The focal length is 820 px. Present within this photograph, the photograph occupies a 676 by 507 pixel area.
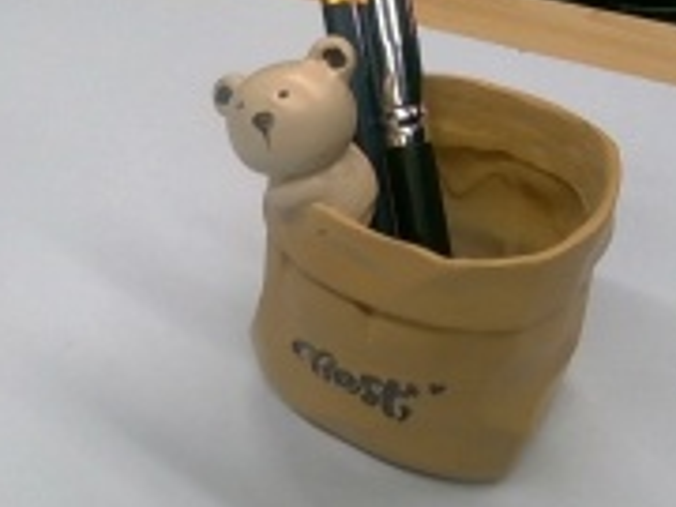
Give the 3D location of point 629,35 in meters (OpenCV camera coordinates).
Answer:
(0.147, -0.112, 0.429)

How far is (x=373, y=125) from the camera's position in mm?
200

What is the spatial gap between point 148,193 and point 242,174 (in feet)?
0.12

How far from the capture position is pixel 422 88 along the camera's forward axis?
0.21m

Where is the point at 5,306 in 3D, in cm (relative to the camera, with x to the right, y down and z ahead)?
(-10.9, 1.8, 25.9)

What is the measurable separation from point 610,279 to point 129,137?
0.19m

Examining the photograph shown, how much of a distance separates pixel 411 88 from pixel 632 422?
106 millimetres

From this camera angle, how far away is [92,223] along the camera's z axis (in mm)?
291

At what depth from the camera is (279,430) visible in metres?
0.23

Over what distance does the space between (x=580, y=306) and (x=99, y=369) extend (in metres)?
0.14

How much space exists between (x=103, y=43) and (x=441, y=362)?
28.8 centimetres

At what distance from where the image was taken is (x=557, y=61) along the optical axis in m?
0.37

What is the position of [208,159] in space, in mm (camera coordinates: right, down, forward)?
(-52, -37, 320)

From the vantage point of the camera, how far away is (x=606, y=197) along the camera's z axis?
0.564 feet

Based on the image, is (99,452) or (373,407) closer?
(373,407)

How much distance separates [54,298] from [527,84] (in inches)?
8.57

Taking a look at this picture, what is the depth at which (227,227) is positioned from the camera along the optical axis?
28.9 centimetres

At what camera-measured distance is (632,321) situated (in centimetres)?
25.5

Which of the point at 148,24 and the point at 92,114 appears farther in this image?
the point at 148,24

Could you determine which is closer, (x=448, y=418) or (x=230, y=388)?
(x=448, y=418)

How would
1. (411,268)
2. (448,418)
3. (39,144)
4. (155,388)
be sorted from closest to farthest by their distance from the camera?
1. (411,268)
2. (448,418)
3. (155,388)
4. (39,144)

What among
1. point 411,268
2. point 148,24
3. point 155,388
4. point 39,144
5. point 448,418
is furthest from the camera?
point 148,24

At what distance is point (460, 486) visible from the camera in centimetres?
21.3
